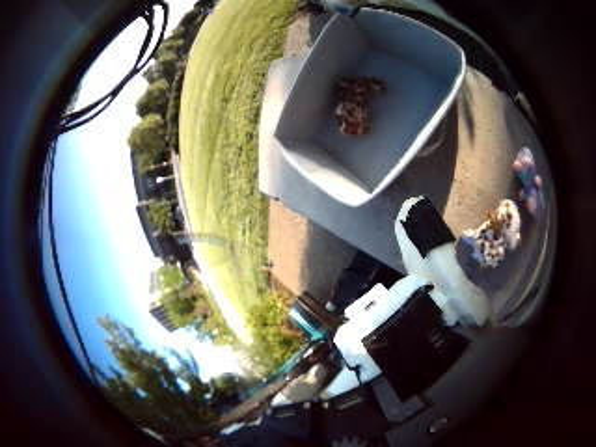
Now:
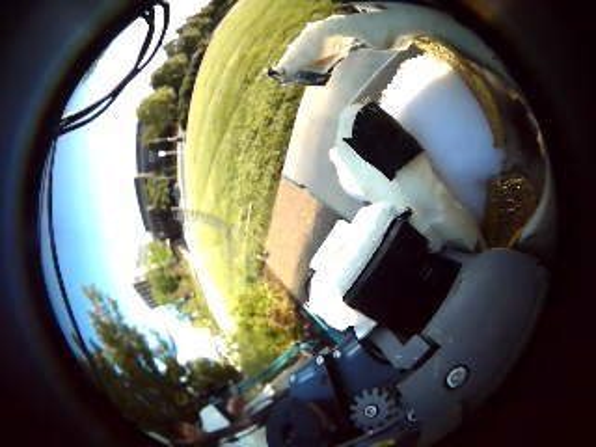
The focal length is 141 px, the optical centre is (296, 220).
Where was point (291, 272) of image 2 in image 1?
[295, 279]
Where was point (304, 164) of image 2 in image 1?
[273, 178]
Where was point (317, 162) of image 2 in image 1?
[283, 175]
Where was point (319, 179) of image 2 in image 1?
[288, 191]
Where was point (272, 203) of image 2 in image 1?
[267, 215]
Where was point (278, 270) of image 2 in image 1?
[284, 279]
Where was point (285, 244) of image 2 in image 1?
[286, 253]
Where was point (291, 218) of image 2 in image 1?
[286, 227]
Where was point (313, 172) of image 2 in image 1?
[282, 184]
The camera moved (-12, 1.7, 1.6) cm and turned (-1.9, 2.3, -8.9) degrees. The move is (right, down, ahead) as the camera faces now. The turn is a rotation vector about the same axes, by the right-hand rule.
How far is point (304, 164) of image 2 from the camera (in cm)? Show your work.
Same point in image 1: (273, 178)
Lens distortion: small
Without the rotation = (273, 178) rotated by (1.9, -2.3, 8.9) degrees = (274, 169)
Parallax in x = 274 − 304 = -30 px
Pixels from centre = 274 − 296 = -22 px
Depth = (focal length × move right − pixels from centre × move ahead) / parallax = (141 × (-12) − (-22) × 1.6) / (-30) = (-1692 − (-35.2)) / (-30) = -1656.8 / (-30) = 55.2 cm
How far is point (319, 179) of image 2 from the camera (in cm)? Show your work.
Same point in image 1: (288, 191)
Lens distortion: small
Without the rotation = (288, 191) rotated by (1.9, -2.3, 8.9) degrees = (287, 185)
Parallax in x = 287 − 319 = -32 px
Pixels from centre = 287 − 296 = -9 px
Depth = (focal length × move right − pixels from centre × move ahead) / parallax = (141 × (-12) − (-9) × 1.6) / (-32) = (-1692 − (-14.4)) / (-32) = -1677.6 / (-32) = 52.4 cm
